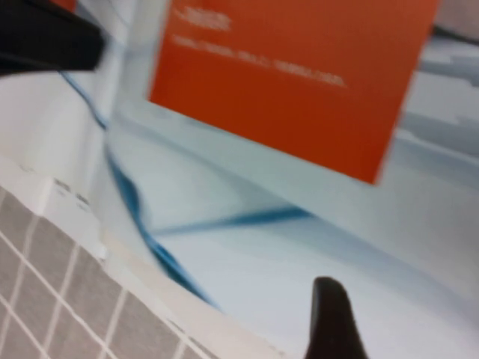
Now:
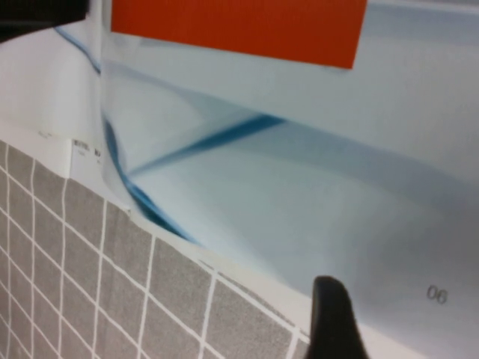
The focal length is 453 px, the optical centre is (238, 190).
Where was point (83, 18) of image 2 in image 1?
[91, 70]
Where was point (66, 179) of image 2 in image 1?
[38, 216]
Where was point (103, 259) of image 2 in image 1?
[62, 306]
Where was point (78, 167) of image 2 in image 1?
[54, 207]
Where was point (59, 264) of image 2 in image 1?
[8, 302]
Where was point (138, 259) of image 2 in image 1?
[103, 311]
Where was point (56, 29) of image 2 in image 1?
[62, 73]
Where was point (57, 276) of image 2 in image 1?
[2, 314]
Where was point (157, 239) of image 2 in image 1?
[128, 294]
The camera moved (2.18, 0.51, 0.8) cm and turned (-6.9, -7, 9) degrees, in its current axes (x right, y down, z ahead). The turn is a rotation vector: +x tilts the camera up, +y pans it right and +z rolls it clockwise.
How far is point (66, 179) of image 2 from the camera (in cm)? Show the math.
Match in image 1: (38, 216)
Lens distortion: small
Without the rotation = (38, 216) rotated by (6.9, 7, -9) degrees = (103, 187)
Shift in x = 103 - 66 = 37 px
Pixels from centre = 103 - 238 = -135 px
Depth = (focal length × move right - pixels from centre × move ahead) / shift = (453 × 2.18 - (-135) × 0.8) / 37 = (987.54 - (-108)) / 37 = 1095.54 / 37 = 29.6 cm
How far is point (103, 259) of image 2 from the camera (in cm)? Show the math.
Match in image 1: (62, 306)
Lens distortion: small
Without the rotation = (62, 306) rotated by (6.9, 7, -9) degrees = (141, 267)
Shift in x = 141 - 103 = 38 px
Pixels from centre = 141 - 238 = -97 px
Depth = (focal length × move right - pixels from centre × move ahead) / shift = (453 × 2.18 - (-97) × 0.8) / 38 = (987.54 - (-77.6)) / 38 = 1065.14 / 38 = 28.0 cm
